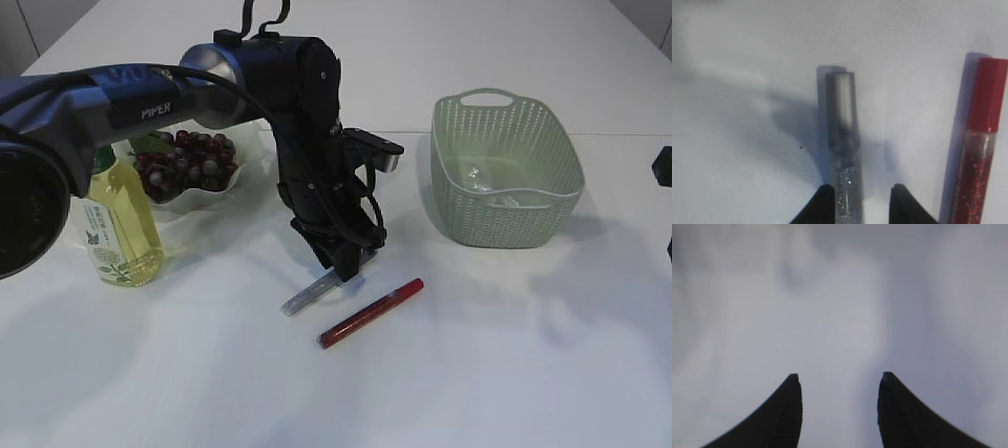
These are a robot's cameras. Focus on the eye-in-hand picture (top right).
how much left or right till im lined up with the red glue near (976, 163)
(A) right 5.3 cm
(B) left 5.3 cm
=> A
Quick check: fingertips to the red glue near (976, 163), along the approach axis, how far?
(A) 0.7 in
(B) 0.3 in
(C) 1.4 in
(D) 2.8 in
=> A
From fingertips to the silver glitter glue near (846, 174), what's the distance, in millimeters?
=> 15 mm
